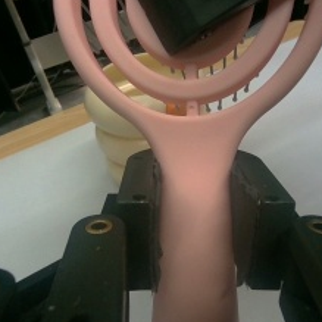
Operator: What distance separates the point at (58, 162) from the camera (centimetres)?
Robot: ~35.2 centimetres
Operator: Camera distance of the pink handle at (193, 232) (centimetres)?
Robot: ~9.0 centimetres
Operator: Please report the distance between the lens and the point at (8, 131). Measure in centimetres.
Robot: ~168.5 centimetres
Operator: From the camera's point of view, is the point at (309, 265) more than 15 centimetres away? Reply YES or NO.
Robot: NO
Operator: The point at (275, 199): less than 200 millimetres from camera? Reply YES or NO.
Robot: YES
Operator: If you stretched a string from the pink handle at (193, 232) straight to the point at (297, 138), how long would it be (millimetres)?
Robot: ~263 millimetres
